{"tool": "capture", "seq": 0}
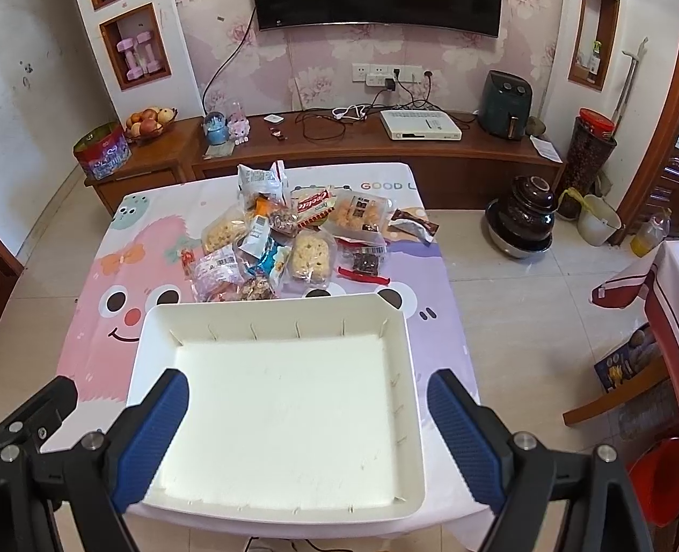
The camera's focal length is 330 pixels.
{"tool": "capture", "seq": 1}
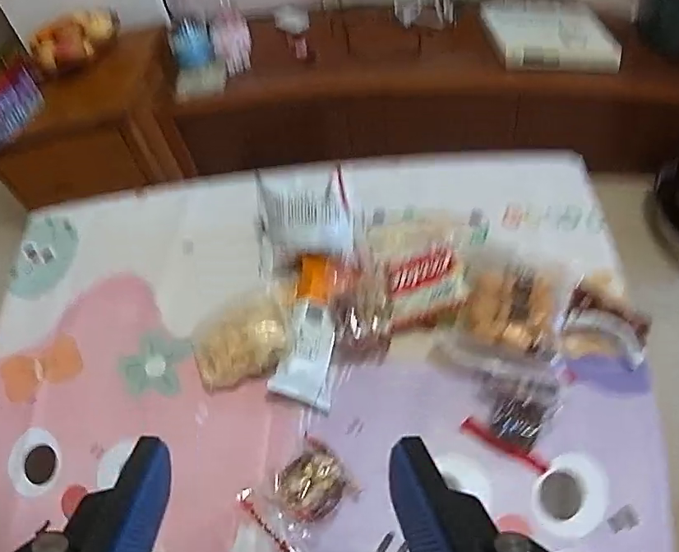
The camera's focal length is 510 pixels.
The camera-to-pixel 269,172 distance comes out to 1361 mm.
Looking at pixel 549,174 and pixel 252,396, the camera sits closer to pixel 252,396.
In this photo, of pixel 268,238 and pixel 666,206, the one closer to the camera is pixel 268,238.
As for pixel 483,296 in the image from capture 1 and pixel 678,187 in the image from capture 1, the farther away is pixel 678,187 in the image from capture 1.
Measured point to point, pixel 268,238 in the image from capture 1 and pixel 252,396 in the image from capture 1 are 146 mm apart.
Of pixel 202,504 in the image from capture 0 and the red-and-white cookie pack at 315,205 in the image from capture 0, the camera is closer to pixel 202,504 in the image from capture 0.
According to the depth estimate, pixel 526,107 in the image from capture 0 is 1209 mm from the camera.
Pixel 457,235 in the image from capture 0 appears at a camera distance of 1479 mm.
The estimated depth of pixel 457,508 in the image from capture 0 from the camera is 297 mm.
